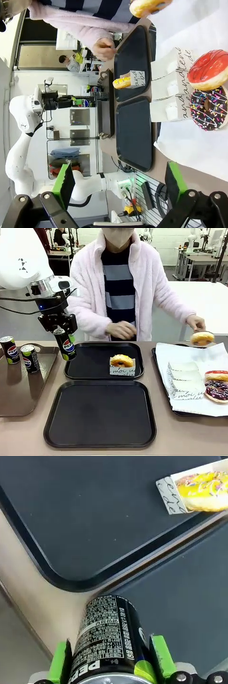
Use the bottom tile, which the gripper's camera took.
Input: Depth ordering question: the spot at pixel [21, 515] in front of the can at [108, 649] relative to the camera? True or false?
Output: false
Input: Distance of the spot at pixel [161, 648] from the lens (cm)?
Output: 14.8 centimetres
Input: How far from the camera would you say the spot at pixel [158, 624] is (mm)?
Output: 372 millimetres
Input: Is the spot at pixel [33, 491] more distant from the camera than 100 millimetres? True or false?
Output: true
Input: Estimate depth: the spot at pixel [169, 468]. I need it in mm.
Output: 328 millimetres
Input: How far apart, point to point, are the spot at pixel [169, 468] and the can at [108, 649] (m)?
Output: 0.283 metres
